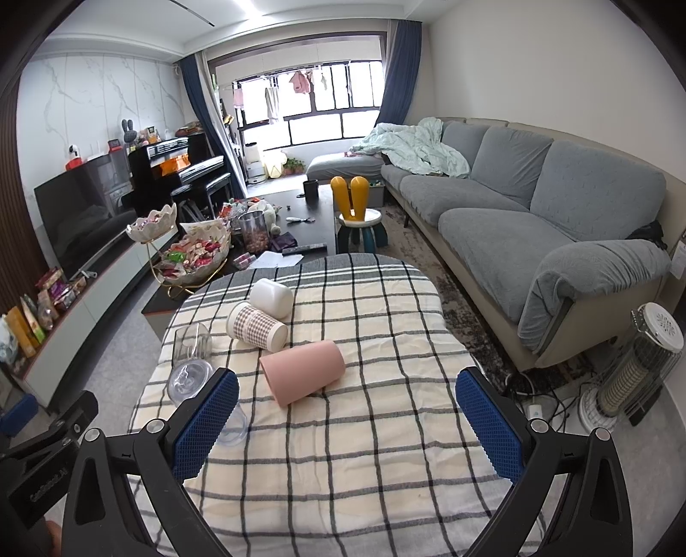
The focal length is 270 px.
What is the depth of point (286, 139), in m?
4.075
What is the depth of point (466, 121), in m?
1.961
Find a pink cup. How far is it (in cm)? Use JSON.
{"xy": [302, 370], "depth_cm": 32.5}
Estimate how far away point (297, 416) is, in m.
0.328
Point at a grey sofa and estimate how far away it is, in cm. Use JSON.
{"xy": [535, 223], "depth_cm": 96.6}
